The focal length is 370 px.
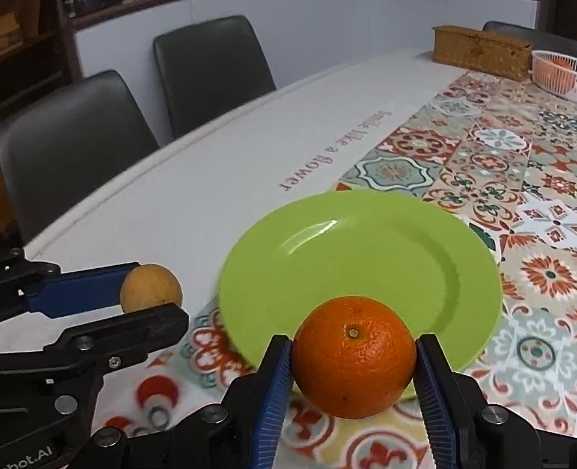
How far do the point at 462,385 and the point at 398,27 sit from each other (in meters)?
2.037

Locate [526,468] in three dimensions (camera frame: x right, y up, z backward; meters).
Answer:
(0.043, -0.045, -0.049)

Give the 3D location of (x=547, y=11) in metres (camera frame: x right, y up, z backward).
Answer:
(1.294, 1.220, -1.336)

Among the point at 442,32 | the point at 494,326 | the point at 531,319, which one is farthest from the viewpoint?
the point at 442,32

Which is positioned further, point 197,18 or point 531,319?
point 197,18

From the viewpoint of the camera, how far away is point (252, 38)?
43.04 inches

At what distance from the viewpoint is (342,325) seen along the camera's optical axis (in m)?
0.106

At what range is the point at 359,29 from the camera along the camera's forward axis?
1691mm

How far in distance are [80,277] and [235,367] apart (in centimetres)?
13.9

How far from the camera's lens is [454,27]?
812mm

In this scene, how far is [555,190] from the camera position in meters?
0.365

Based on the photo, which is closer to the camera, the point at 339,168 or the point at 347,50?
the point at 339,168

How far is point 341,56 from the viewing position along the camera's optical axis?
1656mm

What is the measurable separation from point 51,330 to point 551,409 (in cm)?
41.7

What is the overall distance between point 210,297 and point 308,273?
8.5cm

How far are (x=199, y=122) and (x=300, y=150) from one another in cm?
64.1

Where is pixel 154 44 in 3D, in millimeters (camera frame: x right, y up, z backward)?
(-402, 529, -908)

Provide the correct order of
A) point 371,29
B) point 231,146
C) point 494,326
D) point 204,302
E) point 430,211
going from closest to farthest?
1. point 494,326
2. point 204,302
3. point 430,211
4. point 231,146
5. point 371,29

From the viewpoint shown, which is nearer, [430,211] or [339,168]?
[430,211]

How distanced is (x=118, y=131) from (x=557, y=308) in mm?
896

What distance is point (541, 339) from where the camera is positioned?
22.1 cm

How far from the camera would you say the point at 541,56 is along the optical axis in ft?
2.361

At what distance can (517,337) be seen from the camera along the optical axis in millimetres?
228
